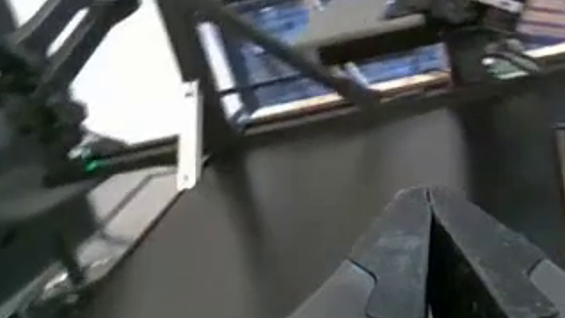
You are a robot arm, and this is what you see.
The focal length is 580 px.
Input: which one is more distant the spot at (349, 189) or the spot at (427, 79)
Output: The spot at (427, 79).
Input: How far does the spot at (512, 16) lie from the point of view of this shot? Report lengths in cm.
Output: 53.6 centimetres.
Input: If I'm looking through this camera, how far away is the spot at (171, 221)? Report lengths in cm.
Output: 66.8 centimetres.
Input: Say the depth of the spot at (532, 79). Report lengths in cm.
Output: 71.7 centimetres.
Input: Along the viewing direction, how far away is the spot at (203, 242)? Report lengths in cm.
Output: 58.9 centimetres.
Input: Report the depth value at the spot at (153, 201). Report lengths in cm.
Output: 73.2 centimetres.
